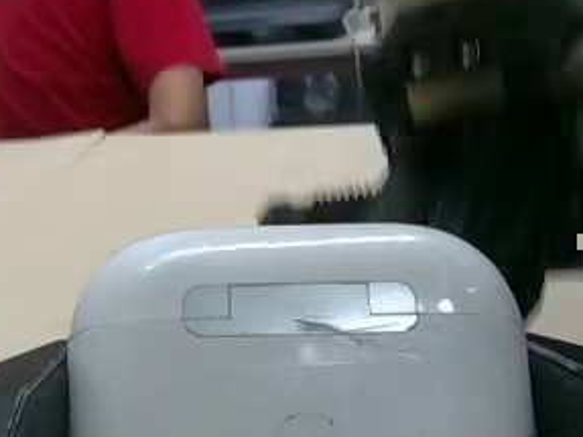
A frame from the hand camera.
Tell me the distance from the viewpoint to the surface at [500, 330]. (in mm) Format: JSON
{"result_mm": 91}
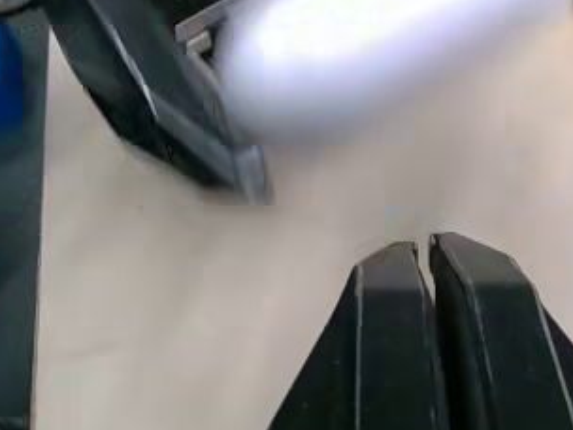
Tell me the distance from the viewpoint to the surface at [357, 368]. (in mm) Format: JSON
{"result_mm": 67}
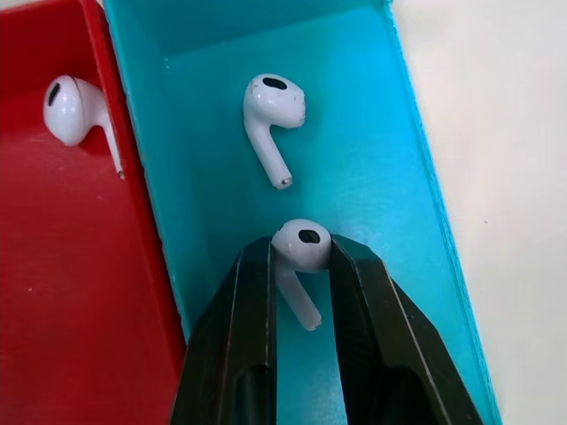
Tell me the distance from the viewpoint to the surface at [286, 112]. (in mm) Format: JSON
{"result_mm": 108}
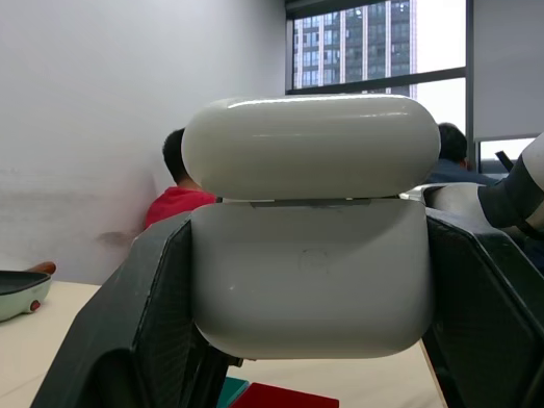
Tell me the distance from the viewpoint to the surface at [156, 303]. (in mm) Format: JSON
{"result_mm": 66}
